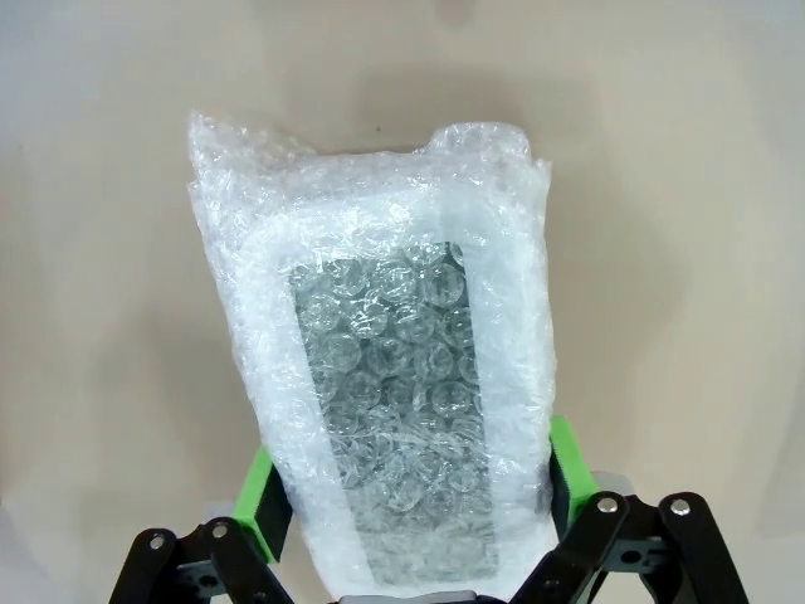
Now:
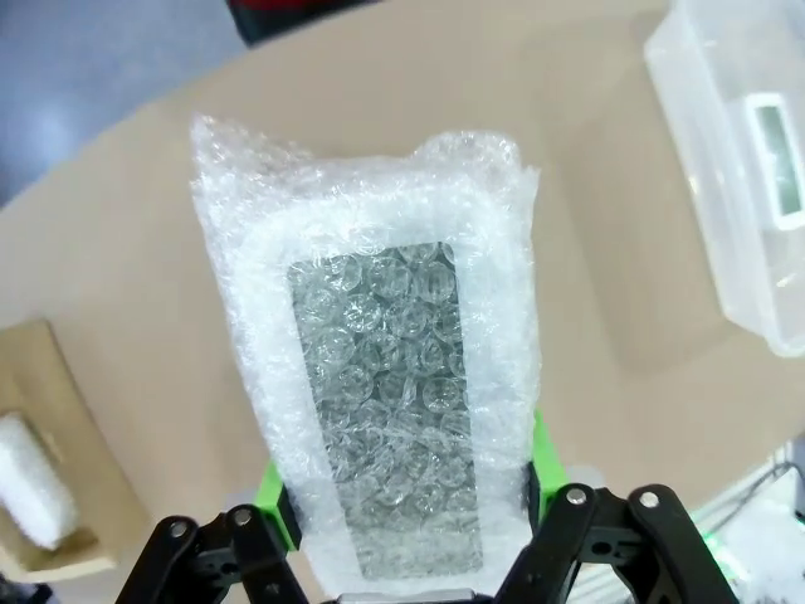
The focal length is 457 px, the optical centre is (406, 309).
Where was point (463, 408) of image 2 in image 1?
moved
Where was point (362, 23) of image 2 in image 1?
out of view
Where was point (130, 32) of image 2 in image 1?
out of view
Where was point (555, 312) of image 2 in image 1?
[734, 432]
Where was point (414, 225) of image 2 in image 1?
moved
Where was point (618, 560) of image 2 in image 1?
on the gripper
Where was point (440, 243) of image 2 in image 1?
moved
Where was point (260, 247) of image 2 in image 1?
moved
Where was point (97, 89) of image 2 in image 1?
out of view
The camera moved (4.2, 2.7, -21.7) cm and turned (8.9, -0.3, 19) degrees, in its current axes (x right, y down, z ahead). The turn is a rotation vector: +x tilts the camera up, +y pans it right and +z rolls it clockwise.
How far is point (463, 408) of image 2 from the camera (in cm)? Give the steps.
Match in image 1: it moved, so can't triangulate
Estimated depth ≈ 11.0 cm
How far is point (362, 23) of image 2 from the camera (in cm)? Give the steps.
Match in image 1: out of view, so can't triangulate
Estimated depth ≈ 34.3 cm
